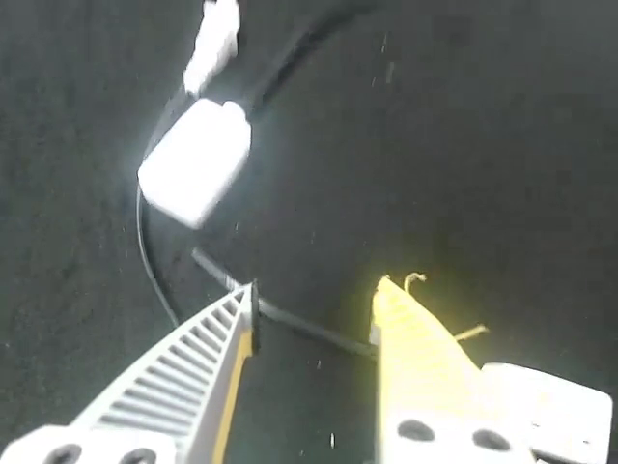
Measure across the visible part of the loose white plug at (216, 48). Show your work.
Physical size ≈ 2.3 cm
Opposite edges: (195, 42), (236, 54)
Size in the image = √((236 − 195)² + (54 − 42)²) = 43 px
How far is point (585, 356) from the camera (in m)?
0.20
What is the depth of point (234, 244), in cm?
19.7
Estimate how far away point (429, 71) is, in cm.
24.3
